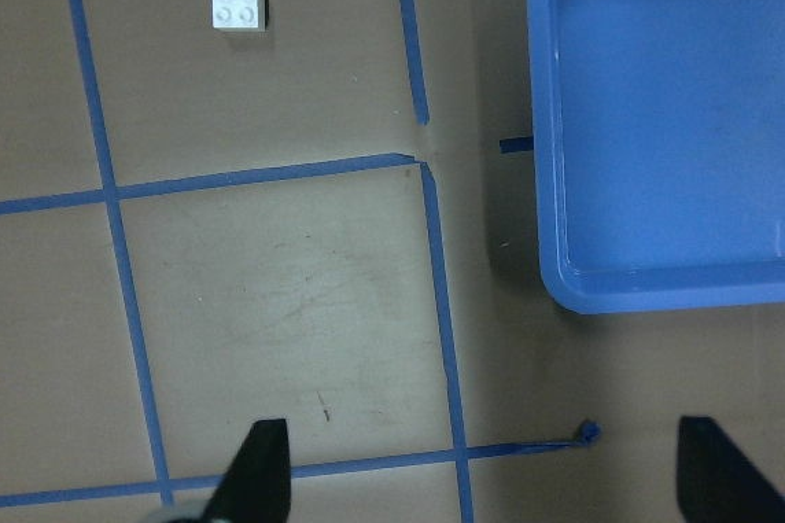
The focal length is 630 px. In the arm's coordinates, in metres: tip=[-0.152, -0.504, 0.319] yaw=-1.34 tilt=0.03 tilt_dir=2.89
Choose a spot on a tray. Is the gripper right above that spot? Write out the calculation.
Tray: at (707, 125)
Going straight down, the gripper lands at: (458, 216)
Offset right in the picture ≈ 0.185 m
Offset up in the picture ≈ 0.067 m
Picture right, in the arm's axes = (cos(yaw), sin(yaw)) = (cos(-1.34), sin(-1.34)) = (0.229, -0.973)
Picture up, in the arm's axes = (-sin(yaw), cos(yaw)) = (0.973, 0.229)
Move = offset right × picture right + offset up × picture up = 0.185 × (0.229, -0.973) + 0.067 × (0.973, 0.229) = (0.108, -0.165) m
Goal = tip + move = (-0.152, -0.504) + (0.108, -0.165) = (-0.044, -0.669) m
Length of the move = √(0.108² + (-0.165)²) = 0.197 m
Lined up (within 0.02 m)? 0.197 ≥ 0.02, so no
